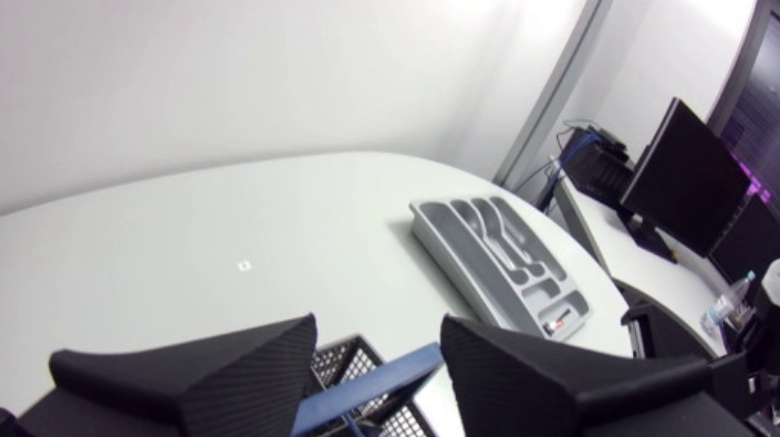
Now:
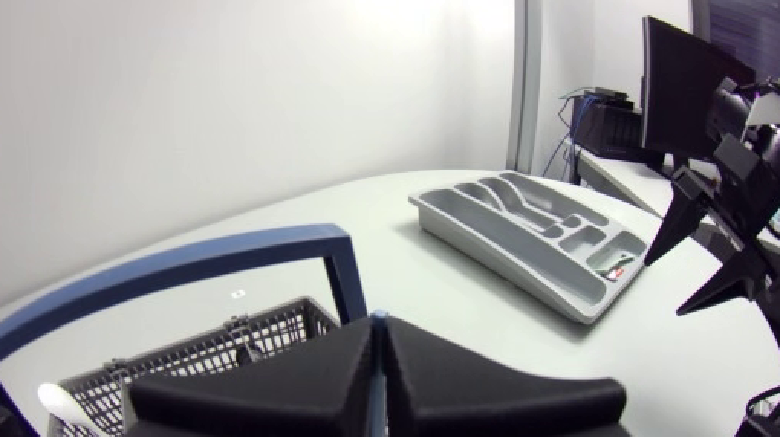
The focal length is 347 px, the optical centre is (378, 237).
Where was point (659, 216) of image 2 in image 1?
[611, 278]
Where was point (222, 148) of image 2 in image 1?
[244, 98]
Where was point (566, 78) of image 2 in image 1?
[575, 102]
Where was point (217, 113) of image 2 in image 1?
[250, 63]
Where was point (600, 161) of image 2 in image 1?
[577, 194]
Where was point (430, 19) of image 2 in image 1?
[480, 20]
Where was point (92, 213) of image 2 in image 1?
[96, 138]
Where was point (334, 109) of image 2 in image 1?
[360, 82]
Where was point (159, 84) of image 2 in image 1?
[199, 20]
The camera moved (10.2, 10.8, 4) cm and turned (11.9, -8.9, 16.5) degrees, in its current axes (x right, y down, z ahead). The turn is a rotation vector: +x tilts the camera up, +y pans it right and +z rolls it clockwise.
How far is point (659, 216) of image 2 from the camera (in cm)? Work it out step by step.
In image 1: (611, 278)
Lens distortion: too large to triangulate
Depth ≈ 64.9 cm
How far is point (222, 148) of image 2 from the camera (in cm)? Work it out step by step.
In image 1: (244, 98)
Lens distortion: too large to triangulate
Depth ≈ 62.4 cm
